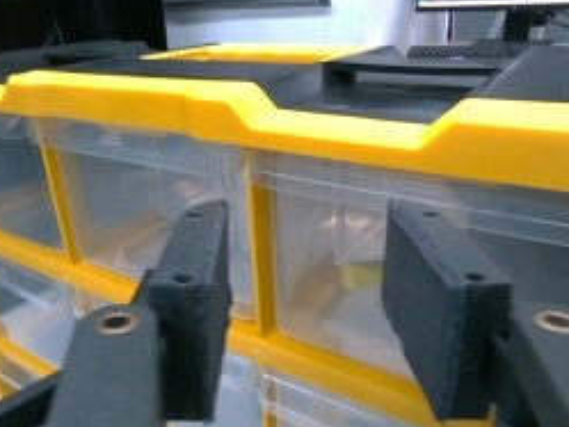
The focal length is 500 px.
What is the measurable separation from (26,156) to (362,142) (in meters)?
0.190

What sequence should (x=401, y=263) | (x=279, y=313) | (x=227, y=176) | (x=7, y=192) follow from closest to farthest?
(x=401, y=263)
(x=227, y=176)
(x=279, y=313)
(x=7, y=192)

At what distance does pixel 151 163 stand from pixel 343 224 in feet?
0.246

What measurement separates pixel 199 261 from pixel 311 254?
9.3 cm

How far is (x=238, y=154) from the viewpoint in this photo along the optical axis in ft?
0.536

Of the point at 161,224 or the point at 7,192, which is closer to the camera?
the point at 161,224

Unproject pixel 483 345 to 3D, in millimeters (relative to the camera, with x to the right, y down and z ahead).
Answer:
(32, 21, 81)

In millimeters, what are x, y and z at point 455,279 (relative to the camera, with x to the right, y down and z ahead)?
(27, 11, 80)

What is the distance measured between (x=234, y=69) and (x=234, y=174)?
52mm

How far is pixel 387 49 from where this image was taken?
10.14 inches

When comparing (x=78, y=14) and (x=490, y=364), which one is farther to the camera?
(x=78, y=14)

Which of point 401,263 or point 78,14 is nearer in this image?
point 401,263

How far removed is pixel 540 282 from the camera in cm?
11.8

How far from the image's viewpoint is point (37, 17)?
1.345 meters

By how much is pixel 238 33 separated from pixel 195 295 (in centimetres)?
151.4

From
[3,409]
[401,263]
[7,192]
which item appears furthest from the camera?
[7,192]

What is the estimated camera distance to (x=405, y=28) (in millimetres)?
1567

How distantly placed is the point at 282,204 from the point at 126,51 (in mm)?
201

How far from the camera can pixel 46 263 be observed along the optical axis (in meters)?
0.271

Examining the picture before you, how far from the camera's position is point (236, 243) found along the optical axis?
0.191 metres

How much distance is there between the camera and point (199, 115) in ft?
0.534

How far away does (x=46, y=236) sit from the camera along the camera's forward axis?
268 millimetres

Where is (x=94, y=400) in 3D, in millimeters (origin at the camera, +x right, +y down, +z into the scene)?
(-22, 22, 57)
